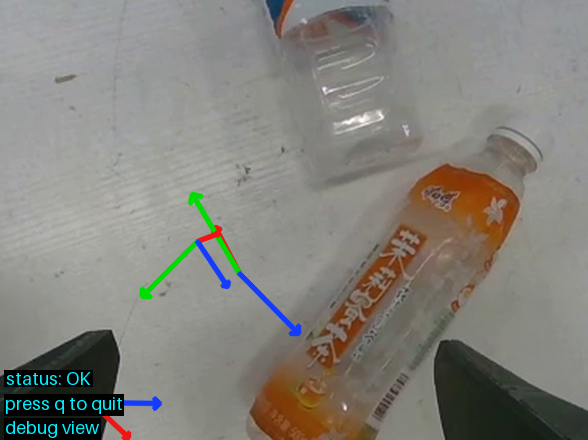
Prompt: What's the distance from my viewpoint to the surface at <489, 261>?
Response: approx. 30.5 centimeters

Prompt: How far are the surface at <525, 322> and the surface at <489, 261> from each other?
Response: approx. 8.1 centimeters

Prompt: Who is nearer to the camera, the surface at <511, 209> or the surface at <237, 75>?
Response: the surface at <511, 209>

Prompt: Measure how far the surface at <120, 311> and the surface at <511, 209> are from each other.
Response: approx. 21.8 centimeters

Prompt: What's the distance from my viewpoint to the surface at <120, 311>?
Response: approx. 34.6 centimeters

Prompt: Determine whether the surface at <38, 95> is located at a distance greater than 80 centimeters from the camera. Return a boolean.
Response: false

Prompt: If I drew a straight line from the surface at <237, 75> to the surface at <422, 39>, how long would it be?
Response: approx. 10.9 centimeters

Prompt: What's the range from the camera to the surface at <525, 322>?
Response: approx. 36.2 centimeters

